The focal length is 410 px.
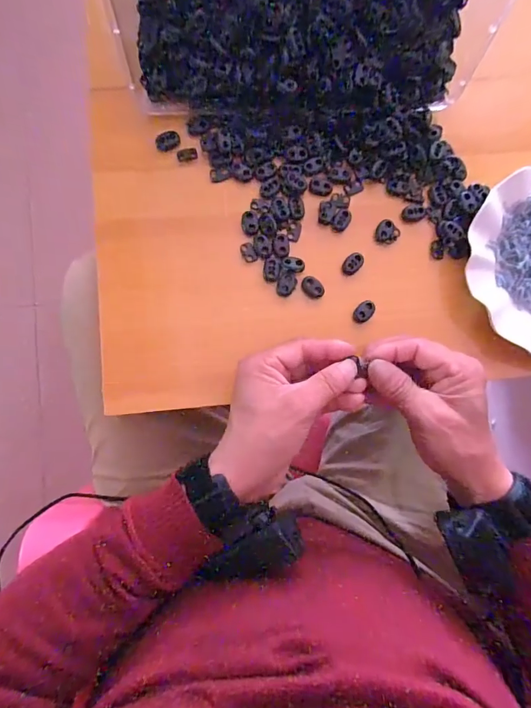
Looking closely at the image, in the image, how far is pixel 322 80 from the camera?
0.355 meters

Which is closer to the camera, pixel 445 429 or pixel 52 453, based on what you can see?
pixel 445 429

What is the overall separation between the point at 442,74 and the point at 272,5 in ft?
0.524

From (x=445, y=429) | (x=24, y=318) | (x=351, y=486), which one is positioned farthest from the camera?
(x=24, y=318)

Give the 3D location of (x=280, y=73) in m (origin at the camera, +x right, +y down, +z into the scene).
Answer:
(0.013, -0.242, 0.350)

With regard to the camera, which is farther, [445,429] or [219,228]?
[219,228]

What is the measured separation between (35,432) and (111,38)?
74.7cm

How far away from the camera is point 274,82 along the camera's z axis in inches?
13.89

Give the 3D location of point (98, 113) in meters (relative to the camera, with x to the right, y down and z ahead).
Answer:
(-0.146, -0.210, 0.354)

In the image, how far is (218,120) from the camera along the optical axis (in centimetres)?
36.4

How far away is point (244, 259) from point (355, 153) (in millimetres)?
142

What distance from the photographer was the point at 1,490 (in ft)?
2.650

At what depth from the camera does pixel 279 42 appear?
0.341 metres

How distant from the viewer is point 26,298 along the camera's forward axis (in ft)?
2.762

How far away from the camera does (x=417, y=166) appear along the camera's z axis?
379 millimetres

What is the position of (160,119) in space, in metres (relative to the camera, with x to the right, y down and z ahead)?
(-0.095, -0.211, 0.365)

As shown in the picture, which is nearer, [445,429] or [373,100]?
[445,429]

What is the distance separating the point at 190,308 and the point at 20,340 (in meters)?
0.642

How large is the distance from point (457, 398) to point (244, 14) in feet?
1.151

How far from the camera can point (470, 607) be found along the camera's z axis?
1.059 feet

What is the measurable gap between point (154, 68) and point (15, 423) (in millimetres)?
741

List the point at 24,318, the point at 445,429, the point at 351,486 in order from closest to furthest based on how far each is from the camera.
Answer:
the point at 445,429
the point at 351,486
the point at 24,318

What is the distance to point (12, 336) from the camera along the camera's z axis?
83.6 cm
